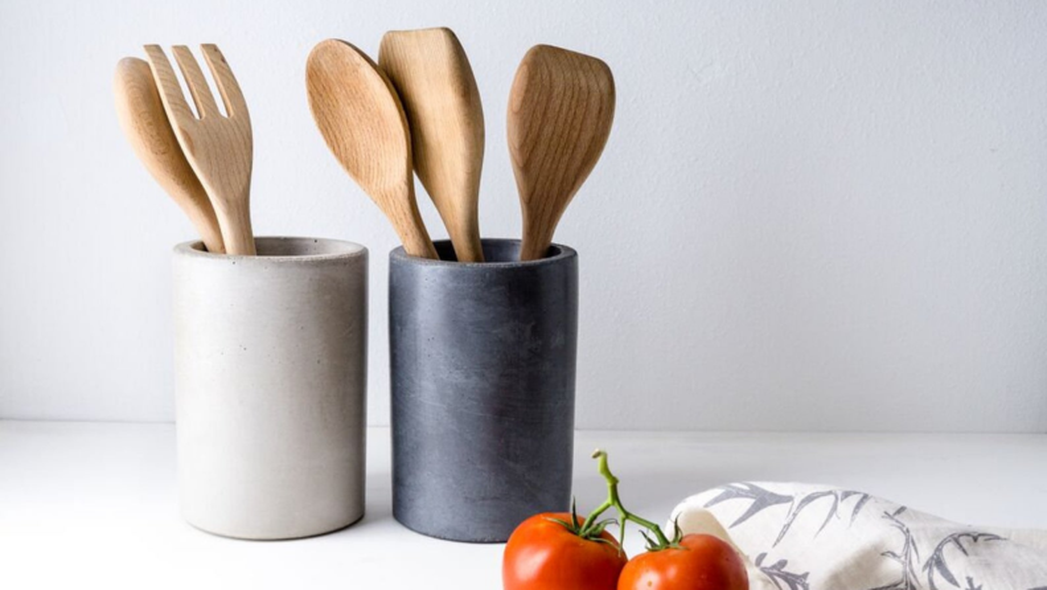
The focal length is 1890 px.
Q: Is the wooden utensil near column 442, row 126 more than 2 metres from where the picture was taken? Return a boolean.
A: false
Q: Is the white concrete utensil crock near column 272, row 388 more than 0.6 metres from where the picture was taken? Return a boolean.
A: true
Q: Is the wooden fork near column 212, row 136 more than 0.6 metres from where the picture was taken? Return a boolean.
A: true
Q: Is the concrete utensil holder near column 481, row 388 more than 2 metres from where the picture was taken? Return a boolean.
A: false
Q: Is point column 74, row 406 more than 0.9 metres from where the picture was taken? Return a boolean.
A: true
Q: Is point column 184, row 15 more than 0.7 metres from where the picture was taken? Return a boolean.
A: true
